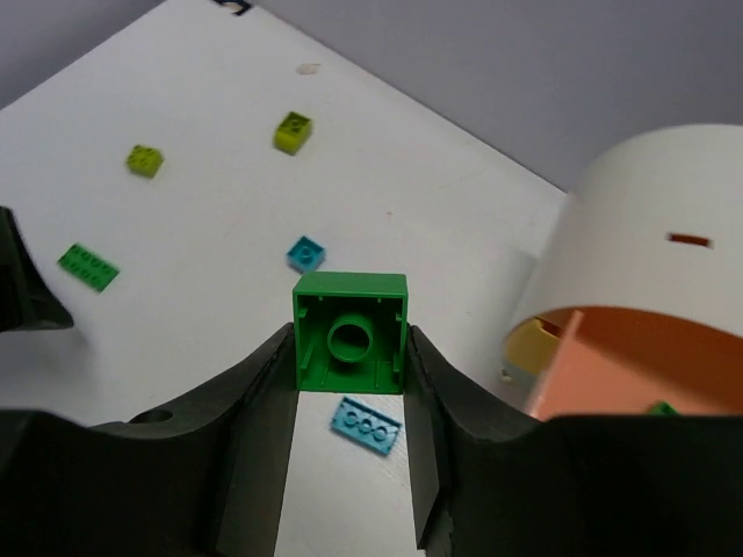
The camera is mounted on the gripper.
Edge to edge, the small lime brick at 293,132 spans 36 mm.
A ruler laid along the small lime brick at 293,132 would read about 51 mm.
